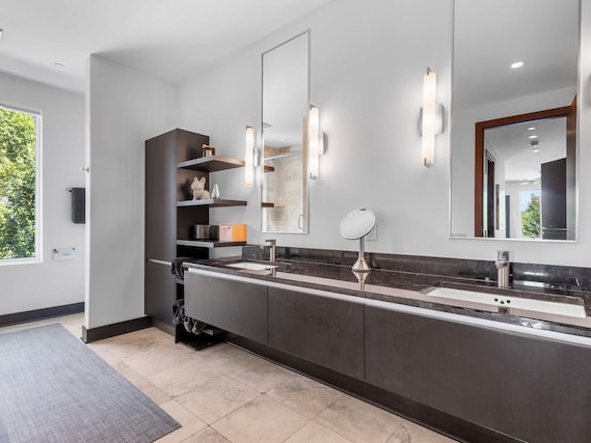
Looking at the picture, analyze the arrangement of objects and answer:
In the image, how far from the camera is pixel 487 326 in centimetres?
117

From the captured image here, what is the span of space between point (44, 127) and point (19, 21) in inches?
62.7

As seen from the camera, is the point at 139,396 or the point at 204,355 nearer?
the point at 139,396

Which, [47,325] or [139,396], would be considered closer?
[139,396]

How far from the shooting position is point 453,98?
1.90 m

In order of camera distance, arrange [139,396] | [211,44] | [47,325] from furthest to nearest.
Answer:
[47,325] → [211,44] → [139,396]

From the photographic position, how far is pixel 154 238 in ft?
11.7

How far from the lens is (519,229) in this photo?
5.54 ft

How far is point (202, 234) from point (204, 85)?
1.77 metres

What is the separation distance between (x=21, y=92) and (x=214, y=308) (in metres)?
3.80

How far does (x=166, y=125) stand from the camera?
3923mm

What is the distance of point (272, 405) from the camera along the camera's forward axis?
2.06 meters

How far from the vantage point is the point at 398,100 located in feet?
6.91

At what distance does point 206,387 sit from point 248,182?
1.78m

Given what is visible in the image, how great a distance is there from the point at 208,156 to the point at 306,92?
1103mm

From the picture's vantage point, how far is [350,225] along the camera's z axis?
7.28 feet

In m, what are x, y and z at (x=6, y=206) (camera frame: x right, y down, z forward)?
(-3.49, -0.18, 3.87)

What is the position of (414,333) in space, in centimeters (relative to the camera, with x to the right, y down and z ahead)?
(53, 50, 136)

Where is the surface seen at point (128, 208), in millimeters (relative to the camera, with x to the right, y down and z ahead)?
(-1892, -155, 3576)

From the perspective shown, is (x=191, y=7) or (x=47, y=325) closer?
(x=191, y=7)

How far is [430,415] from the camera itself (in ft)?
5.91

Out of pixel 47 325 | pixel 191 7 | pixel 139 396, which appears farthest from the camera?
pixel 47 325

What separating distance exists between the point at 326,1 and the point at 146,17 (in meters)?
1.53
